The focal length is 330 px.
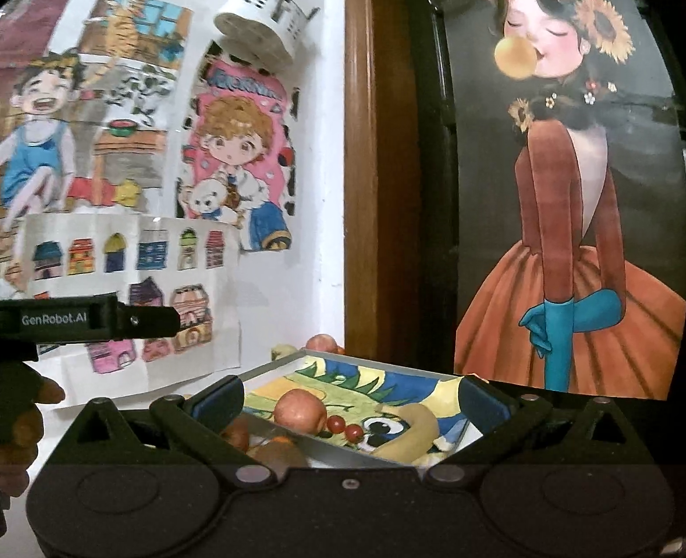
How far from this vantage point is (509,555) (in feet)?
0.100

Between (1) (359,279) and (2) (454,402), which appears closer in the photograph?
(2) (454,402)

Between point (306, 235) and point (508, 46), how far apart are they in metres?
0.721

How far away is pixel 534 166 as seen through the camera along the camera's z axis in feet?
2.096

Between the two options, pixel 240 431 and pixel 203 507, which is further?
pixel 240 431

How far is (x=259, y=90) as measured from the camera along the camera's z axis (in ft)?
1.837

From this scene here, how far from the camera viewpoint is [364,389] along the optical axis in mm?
536

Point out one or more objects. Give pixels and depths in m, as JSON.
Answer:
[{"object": "banana", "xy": [414, 436], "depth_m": 0.334}, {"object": "shallow grey tray", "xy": [374, 367], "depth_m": 0.576}, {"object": "reddish apple", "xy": [301, 410], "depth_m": 0.364}]

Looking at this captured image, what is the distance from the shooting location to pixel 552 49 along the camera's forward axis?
0.556m

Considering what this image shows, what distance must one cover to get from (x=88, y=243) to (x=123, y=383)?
0.205m

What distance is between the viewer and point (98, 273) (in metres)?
0.367

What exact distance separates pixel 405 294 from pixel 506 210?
31.3 cm

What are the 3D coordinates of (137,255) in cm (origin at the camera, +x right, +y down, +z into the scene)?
(-29.5, -3.8, 41.1)

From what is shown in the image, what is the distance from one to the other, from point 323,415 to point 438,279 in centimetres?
53.0

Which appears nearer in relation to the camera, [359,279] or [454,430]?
[454,430]

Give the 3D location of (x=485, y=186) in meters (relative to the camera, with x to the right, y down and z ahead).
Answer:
(0.334, -0.223, 0.714)

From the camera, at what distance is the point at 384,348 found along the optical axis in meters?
0.701

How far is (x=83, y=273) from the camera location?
1.145 feet
